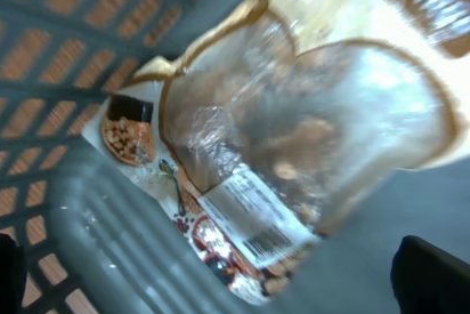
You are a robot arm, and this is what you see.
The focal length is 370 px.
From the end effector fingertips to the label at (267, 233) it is ten centimetres.
